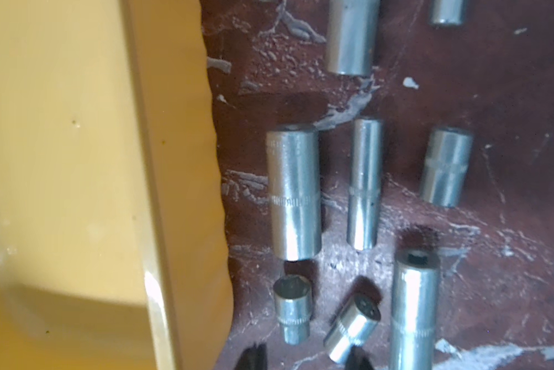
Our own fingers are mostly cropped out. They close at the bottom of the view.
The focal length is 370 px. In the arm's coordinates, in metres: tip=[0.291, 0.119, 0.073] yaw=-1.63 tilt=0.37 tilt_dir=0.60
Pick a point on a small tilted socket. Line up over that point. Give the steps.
Small tilted socket: at (350, 328)
Spot straight below the gripper: (340, 255)
Gap right in the image ≈ 0.006 m
Gap up in the image ≈ -0.024 m
Image right, in the arm's axes = (cos(yaw), sin(yaw)) = (cos(-1.63), sin(-1.63)) = (-0.059, -0.998)
Image up, in the arm's axes = (-sin(yaw), cos(yaw)) = (0.998, -0.059)
Move = gap right × image right + gap up × image up = 0.006 × (-0.059, -0.998) + (-0.024) × (0.998, -0.059) = (-0.024, -0.005) m
New position = tip + move = (0.291, 0.119) + (-0.024, -0.005) = (0.267, 0.114) m
Distance to move = √((-0.024)² + (-0.005)²) = 0.025 m
Lined up already (within 0.02 m)? 0.025 ≥ 0.02, so no
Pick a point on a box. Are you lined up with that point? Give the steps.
Box: at (34, 104)
Spot straight below the gripper: (340, 255)
Gap right in the image ≈ -0.146 m
Gap up in the image ≈ 0.056 m
Image right, in the arm's axes = (cos(yaw), sin(yaw)) = (cos(-1.63), sin(-1.63)) = (-0.059, -0.998)
Image up, in the arm's axes = (-sin(yaw), cos(yaw)) = (0.998, -0.059)
Move = gap right × image right + gap up × image up = -0.146 × (-0.059, -0.998) + 0.056 × (0.998, -0.059) = (0.065, 0.142) m
New position = tip + move = (0.291, 0.119) + (0.065, 0.142) = (0.356, 0.261) m
Distance to move = √(0.065² + 0.142²) = 0.156 m
Lined up (within 0.02 m)? 0.156 ≥ 0.02, so no
